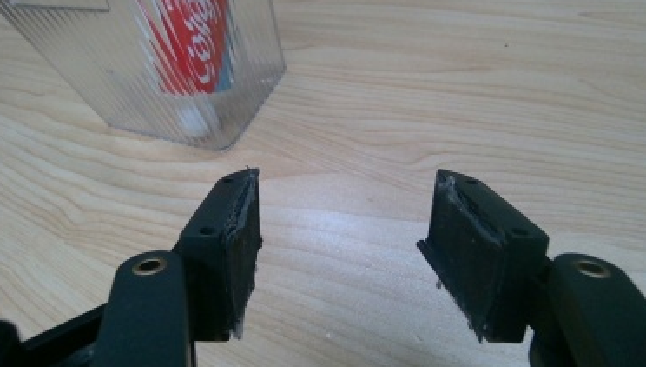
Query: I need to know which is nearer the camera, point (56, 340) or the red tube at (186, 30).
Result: point (56, 340)
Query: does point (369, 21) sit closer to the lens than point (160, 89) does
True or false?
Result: false
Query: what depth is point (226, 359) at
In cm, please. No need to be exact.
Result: 14 centimeters
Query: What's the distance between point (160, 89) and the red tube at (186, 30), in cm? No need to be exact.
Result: 4 centimeters
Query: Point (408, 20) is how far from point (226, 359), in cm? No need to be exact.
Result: 23 centimeters
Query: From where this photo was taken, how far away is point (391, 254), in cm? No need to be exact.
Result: 16 centimeters
